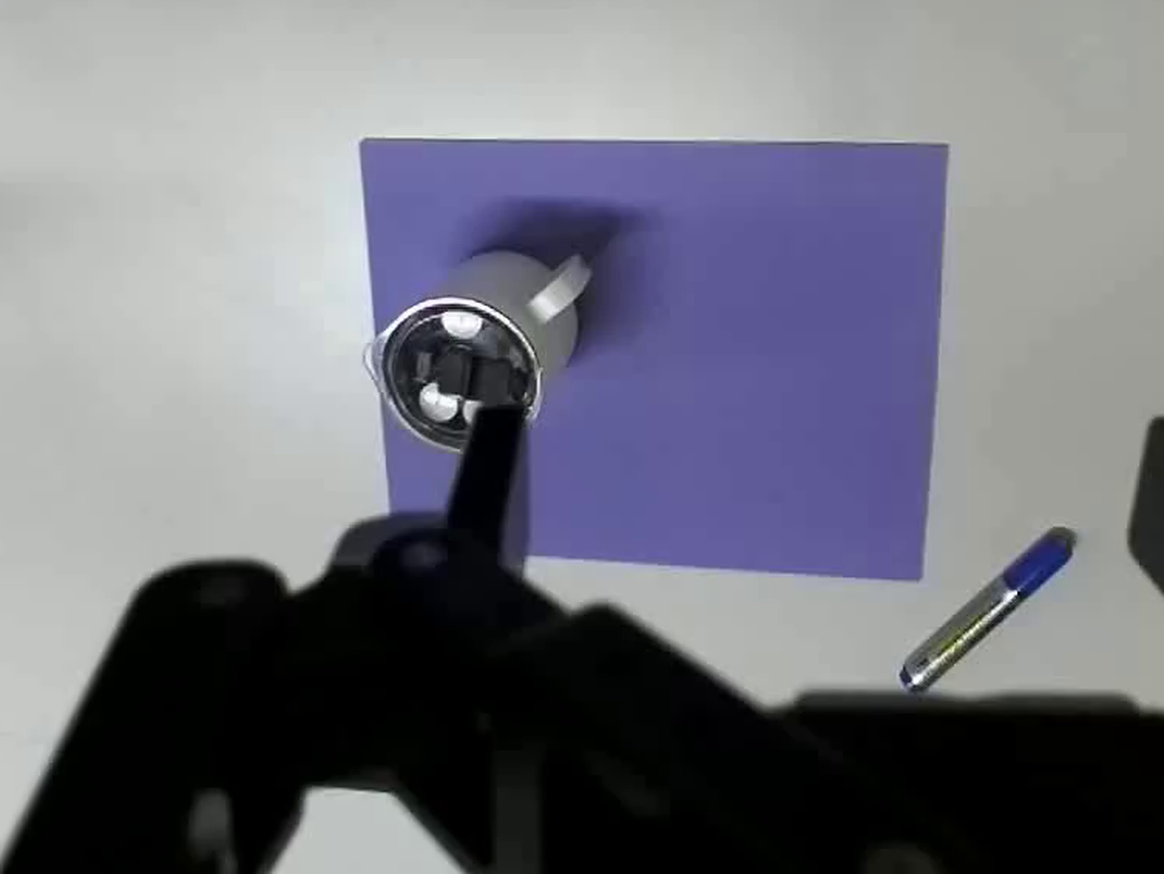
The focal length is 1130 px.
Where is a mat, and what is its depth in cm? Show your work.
Pixel: (777, 301)
Edges: (645, 562), (654, 140)
Apparent size = √((654 − 645)² + (562 − 140)²) = 422 px
Physical size ≈ 26.0 cm
Depth = focal length × physical size / apparent size = 1130 × 26.0 / 422 = 69.6 cm
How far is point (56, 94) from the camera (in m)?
0.663
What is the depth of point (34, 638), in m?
0.790
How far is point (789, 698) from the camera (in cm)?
71.7
